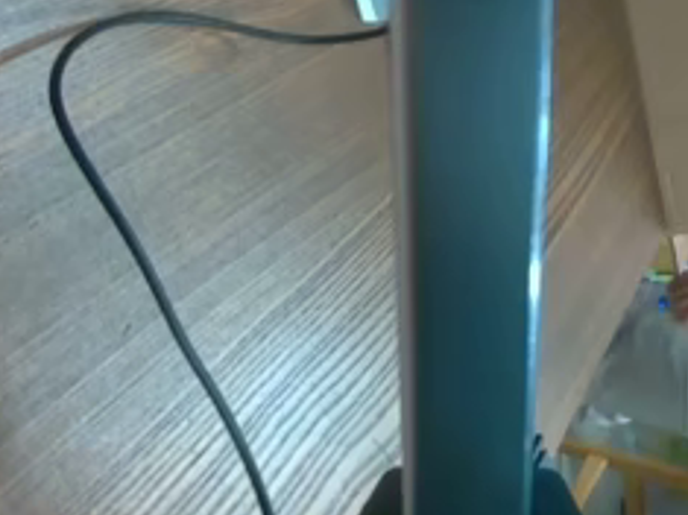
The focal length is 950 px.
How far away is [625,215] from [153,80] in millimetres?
564

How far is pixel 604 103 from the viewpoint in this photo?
809 mm

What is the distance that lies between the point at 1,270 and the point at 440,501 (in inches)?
12.19

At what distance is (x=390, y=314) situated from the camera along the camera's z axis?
542 millimetres

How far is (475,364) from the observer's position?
6.1 centimetres

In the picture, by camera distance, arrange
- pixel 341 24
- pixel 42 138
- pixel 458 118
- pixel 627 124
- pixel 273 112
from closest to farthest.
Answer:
1. pixel 458 118
2. pixel 42 138
3. pixel 273 112
4. pixel 341 24
5. pixel 627 124

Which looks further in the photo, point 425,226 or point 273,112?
point 273,112

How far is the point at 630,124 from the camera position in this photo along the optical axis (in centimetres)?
86.6

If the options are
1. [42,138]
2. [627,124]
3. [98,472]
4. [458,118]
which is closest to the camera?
[458,118]

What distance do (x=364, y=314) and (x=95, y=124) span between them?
0.197 metres

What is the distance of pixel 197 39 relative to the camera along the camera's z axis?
419 millimetres

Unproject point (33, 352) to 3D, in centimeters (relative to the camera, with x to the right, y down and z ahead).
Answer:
(-10.9, 3.3, 36.0)

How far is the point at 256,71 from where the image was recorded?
1.479 ft

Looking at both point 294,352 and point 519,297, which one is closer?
point 519,297

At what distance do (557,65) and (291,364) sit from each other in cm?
37.5

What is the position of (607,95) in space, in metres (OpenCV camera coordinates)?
(0.235, -0.144, 0.816)

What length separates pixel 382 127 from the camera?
0.534 metres

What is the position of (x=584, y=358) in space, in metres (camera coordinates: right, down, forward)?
(0.199, 0.083, 0.774)

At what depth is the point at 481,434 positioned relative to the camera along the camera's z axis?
63 millimetres

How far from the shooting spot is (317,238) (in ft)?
1.607

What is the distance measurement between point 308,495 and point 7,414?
0.180 metres

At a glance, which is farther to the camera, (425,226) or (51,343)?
(51,343)

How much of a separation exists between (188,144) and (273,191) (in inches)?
2.27
